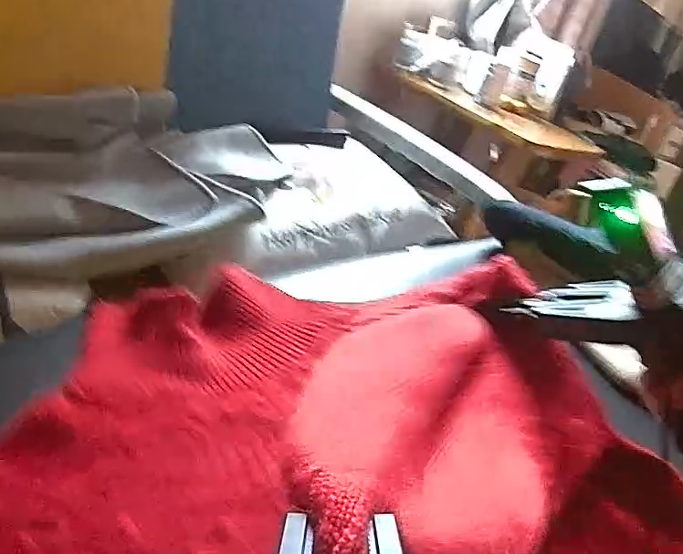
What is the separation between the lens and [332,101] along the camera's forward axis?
113.1cm

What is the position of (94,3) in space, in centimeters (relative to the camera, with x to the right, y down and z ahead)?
(-36.3, -42.8, 72.1)

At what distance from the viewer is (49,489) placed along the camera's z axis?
0.793ft

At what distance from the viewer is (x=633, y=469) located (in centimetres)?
33.8

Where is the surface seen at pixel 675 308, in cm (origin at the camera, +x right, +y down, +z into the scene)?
(20.7, 1.2, 30.7)

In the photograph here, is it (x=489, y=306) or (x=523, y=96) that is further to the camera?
(x=523, y=96)

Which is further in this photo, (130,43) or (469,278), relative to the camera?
(130,43)

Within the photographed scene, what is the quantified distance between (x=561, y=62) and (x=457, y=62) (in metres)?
0.36

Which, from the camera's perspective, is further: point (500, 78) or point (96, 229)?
point (500, 78)

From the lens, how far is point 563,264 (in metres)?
0.61

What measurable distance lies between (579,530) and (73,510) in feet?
0.97

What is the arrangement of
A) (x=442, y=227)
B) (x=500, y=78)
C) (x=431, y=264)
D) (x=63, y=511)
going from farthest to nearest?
(x=500, y=78) > (x=442, y=227) > (x=431, y=264) > (x=63, y=511)

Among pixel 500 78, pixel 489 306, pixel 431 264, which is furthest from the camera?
pixel 500 78

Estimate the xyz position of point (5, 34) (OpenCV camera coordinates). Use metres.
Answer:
(-0.467, -0.368, 0.646)

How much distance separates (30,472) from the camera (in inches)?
9.70

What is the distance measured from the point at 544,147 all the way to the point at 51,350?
123.6 cm

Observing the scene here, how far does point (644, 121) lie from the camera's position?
2016 mm

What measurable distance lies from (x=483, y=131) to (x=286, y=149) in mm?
652

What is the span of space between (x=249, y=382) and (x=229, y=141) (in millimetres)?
563

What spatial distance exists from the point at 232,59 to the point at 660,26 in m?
2.32

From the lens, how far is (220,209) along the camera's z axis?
0.70 m

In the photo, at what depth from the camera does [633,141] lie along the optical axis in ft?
6.15

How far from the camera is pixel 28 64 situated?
0.69m
